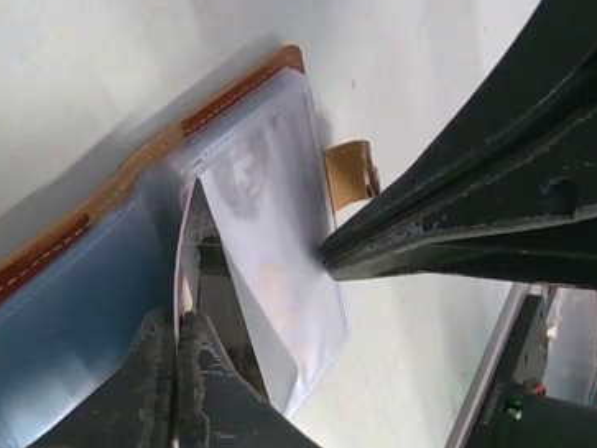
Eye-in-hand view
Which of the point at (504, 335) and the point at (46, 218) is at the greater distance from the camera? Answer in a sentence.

Between the point at (504, 335) and the point at (46, 218), the object deeper in the scene is the point at (504, 335).

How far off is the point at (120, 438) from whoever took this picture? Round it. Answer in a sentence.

Relative to the camera, the point at (120, 438) sits at a depth of 8 centimetres.

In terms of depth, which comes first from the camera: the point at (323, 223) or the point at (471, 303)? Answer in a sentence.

Of the point at (471, 303) and the point at (323, 223), the one nearer the lens is the point at (323, 223).

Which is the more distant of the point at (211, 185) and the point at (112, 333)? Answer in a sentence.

As for the point at (211, 185) and the point at (112, 333), the farther away is the point at (211, 185).

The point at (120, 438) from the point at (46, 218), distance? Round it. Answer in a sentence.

The distance from the point at (120, 438) to the point at (46, 218) is 8 centimetres.

